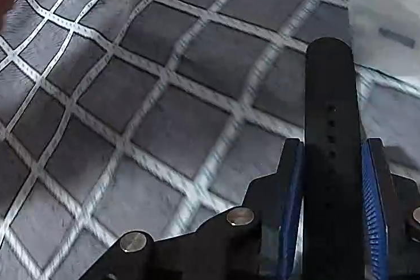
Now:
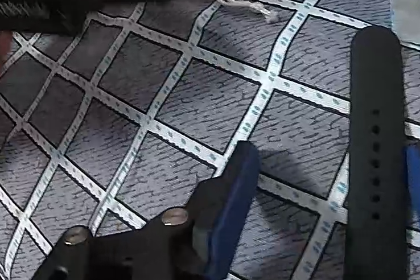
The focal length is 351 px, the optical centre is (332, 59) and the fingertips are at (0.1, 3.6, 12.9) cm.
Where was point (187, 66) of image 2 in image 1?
[163, 91]
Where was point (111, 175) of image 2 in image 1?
[87, 192]
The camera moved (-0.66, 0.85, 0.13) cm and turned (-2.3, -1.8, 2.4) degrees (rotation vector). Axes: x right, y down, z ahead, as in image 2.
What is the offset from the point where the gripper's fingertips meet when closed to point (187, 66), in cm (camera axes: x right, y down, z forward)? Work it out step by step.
Match in image 1: (163, 91)
Lens distortion: too large to triangulate
Depth by eye: about 14.7 cm
Right of the camera: about -6.5 cm
Down from the camera: about 0.3 cm
Offset = (right, down, depth) - fingertips = (-6.5, 0.3, 14.7) - (0.1, 3.6, 12.9) = (-6.6, -3.3, 1.8) cm
Between the fingers? no
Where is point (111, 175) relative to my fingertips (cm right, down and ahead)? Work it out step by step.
Match in image 1: (87, 192)
Lens distortion: too large to triangulate
Depth by eye: about 12.1 cm
Right of the camera: about -9.3 cm
Down from the camera: about 4.9 cm
Offset = (right, down, depth) - fingertips = (-9.3, 4.9, 12.1) - (0.1, 3.6, 12.9) = (-9.4, 1.3, -0.8) cm
Between the fingers? no
